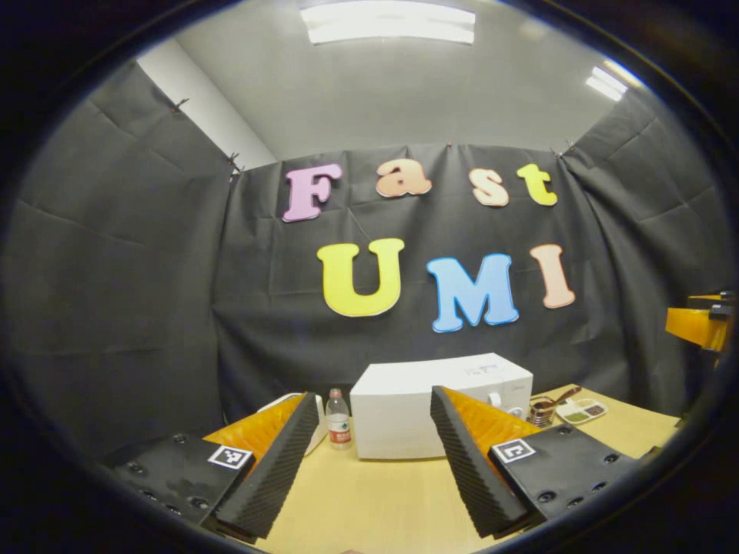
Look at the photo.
is the surface at (536, 385) more distant from the lens than the microwave oven at (415, 412)
Yep

Kindly provide the distance between the surface at (416, 101) and the microwave oven at (415, 412).
268 cm

Which is farther out, the surface at (416, 101) or the surface at (353, 276)?
The surface at (416, 101)

What's the length of the vector from the surface at (353, 276) to the surface at (161, 259)?
78 cm

